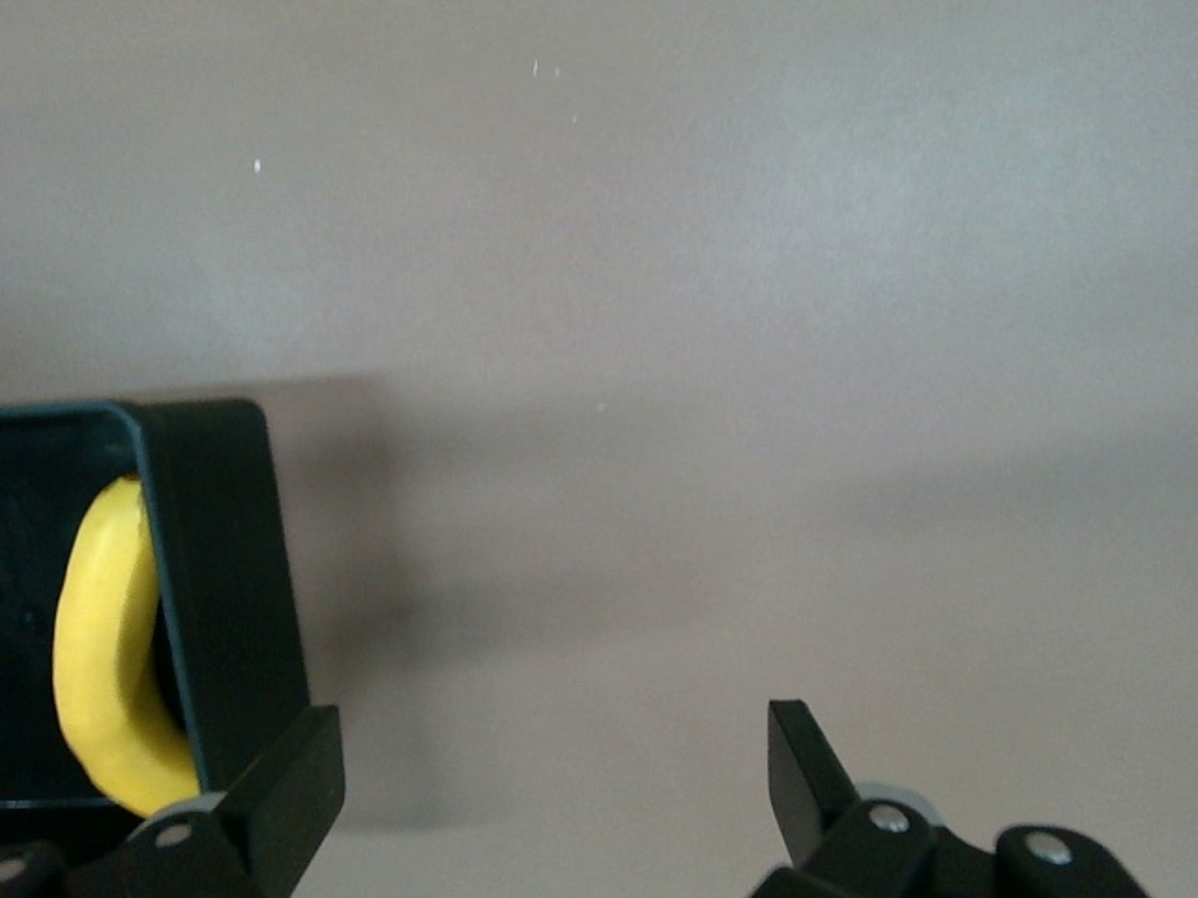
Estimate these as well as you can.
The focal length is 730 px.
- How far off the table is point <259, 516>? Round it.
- 1 inch
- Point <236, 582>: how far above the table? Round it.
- 2 inches
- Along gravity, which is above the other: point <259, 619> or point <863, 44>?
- Point <259, 619>
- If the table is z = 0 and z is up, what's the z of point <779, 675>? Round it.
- 0 inches
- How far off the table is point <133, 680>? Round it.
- 1 inch
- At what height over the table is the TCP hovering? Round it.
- 8 inches
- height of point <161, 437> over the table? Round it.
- 3 inches
